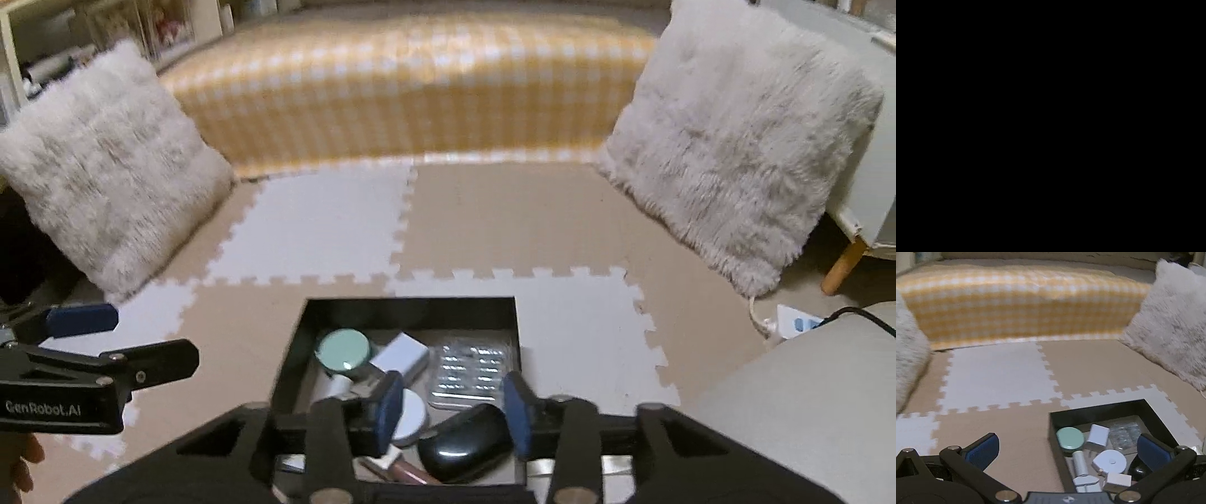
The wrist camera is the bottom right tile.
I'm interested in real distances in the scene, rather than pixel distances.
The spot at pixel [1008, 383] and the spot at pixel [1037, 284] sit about 12 in from each other.
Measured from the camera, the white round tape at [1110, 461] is 13 in away.
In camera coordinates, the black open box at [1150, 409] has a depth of 15 in.
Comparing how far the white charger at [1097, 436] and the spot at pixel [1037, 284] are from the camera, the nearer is the white charger at [1097, 436].
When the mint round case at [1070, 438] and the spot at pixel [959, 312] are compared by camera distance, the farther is the spot at pixel [959, 312].
